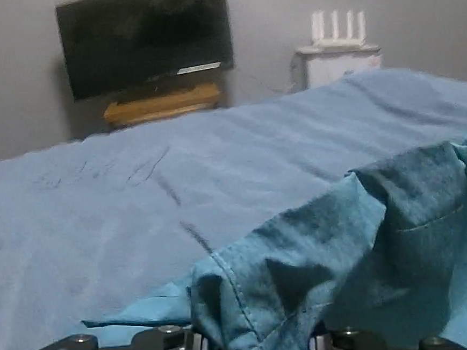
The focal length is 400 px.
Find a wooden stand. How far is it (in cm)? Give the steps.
Position in the image: (162, 107)
Edges: (103, 118), (223, 92)
Size in pixels = √((223 - 103)² + (118 - 92)²) = 123 px
Physical size ≈ 55.8 cm
Distance = focal length · physical size / size in pixels = 400 · 55.8 / 123 = 181.5 cm
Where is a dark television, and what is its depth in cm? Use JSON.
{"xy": [144, 35], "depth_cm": 165.7}
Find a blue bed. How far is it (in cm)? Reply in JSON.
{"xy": [86, 207], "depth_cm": 70.9}
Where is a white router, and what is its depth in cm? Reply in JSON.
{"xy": [338, 43], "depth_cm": 193.8}
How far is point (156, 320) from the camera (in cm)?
42.5
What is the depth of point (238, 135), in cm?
94.1
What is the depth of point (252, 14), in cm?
186.3
